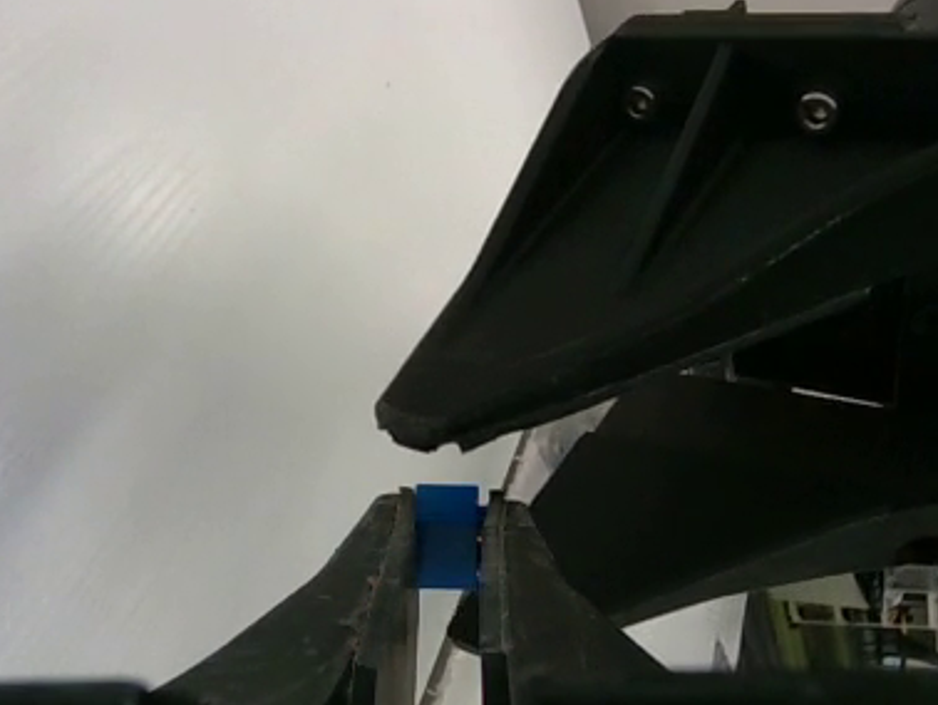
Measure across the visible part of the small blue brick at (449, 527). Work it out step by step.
True size ≈ 1.6 cm
Edge pixels: (448, 589), (450, 485)
Size in pixels = √((450 - 448)² + (589 - 485)²) = 104 px
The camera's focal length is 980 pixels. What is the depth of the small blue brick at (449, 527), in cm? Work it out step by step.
Depth = focal length × true size / size in pixels = 980 × 1.6 / 104 = 15.1 cm
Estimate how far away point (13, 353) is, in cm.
28.7
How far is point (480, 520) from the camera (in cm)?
14.4
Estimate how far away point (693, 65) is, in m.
0.158
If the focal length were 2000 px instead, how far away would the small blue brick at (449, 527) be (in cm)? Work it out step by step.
Depth = focal length × true size / size in pixels = 2000 × 1.6 / 104 = 30.8 cm
